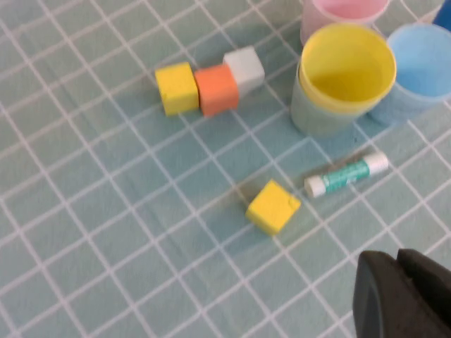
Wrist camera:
Imagine sliding the pink cup located at (320, 13) to where the yellow cup located at (348, 63) is: how far left/right, up/down and forward/back does it go, by the camera's axes?
Options: left 1.0 in, up 1.7 in, forward 0.1 in | right 1.0 in, up 1.7 in, forward 0.1 in | left 1.0 in, down 1.7 in, forward 0.1 in | right 1.0 in, down 1.7 in, forward 0.1 in
right 1.0 in, down 1.7 in, forward 0.1 in
The yellow cup located at (348, 63) narrower than 7 in?
Options: No | Yes
Yes
